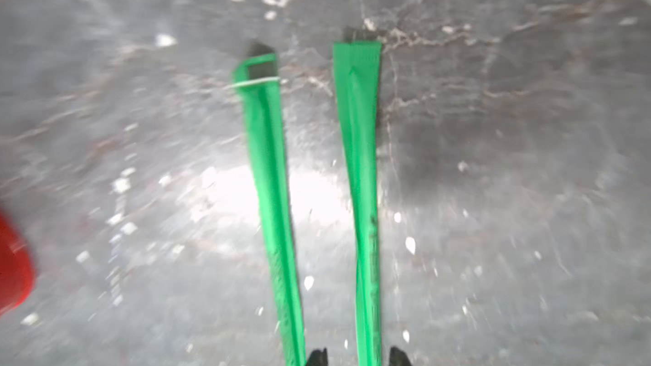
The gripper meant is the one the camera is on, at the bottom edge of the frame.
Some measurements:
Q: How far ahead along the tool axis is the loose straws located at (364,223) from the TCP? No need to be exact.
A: Roughly 43mm
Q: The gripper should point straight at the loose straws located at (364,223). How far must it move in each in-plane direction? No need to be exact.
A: Right 0mm; up 20mm
